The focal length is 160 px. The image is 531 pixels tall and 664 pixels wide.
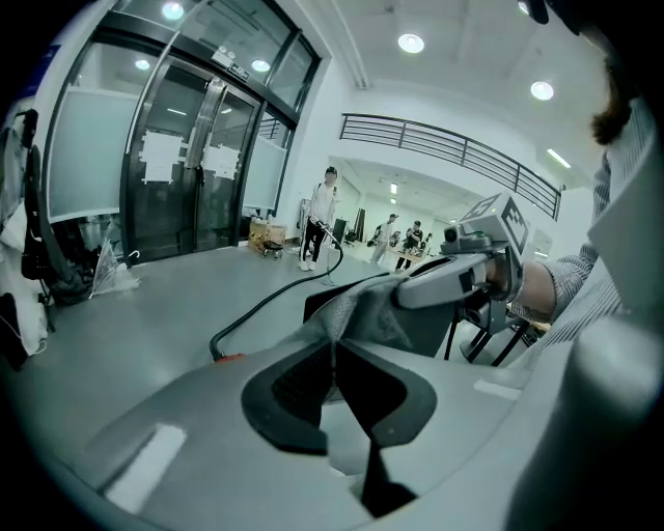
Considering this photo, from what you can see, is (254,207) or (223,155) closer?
(223,155)

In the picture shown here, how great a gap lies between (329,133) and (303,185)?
1.623 m

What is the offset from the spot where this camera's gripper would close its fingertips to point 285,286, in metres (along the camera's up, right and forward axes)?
(-0.223, -0.544, 1.680)

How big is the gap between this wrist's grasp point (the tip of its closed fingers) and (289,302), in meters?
1.558

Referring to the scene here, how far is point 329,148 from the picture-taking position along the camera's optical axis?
3.589 meters

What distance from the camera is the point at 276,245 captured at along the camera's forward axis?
249.9 centimetres

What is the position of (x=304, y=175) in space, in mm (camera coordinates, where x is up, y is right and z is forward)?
(1962, -601, 3214)

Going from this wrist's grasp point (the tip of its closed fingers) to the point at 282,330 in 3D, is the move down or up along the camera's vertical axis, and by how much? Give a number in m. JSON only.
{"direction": "down", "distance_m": 0.490}

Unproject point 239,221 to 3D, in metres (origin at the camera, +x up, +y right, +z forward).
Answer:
(0.722, -1.587, 2.426)

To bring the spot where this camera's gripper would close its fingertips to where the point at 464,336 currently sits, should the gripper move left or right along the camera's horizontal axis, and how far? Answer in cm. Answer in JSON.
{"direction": "right", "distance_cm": 178.9}

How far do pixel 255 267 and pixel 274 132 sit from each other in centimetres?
262.9

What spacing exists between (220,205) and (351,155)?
3.310m

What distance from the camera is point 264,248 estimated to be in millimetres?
2506

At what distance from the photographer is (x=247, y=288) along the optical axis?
1.551 meters

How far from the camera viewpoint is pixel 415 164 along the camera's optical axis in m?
3.090

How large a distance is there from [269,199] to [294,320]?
2.639 meters

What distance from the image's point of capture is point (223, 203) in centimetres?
207.9

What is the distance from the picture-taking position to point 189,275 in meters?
1.397

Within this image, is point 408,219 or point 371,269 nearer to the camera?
point 371,269

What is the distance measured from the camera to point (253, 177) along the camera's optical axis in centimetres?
243.1

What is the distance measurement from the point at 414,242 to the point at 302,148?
149.20 inches

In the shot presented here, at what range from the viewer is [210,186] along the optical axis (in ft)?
5.754

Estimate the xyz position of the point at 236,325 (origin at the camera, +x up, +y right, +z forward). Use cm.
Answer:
(-47.3, -72.7, 104.3)

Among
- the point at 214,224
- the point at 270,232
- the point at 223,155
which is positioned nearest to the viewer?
the point at 223,155

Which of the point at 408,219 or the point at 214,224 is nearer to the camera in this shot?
the point at 214,224

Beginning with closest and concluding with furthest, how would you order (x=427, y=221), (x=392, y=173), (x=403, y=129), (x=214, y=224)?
(x=214, y=224)
(x=403, y=129)
(x=392, y=173)
(x=427, y=221)

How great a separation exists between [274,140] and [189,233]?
2323 millimetres
